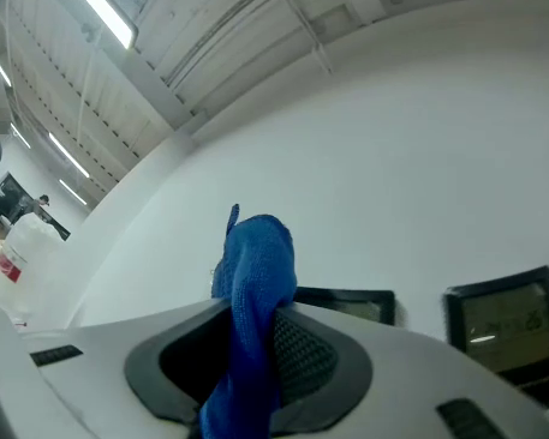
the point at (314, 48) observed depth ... 74.1 centimetres
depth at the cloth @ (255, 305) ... 9.5 centimetres
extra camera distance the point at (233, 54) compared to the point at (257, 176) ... 76.1 centimetres
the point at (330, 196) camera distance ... 23.0 centimetres
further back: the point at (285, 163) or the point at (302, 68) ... the point at (302, 68)
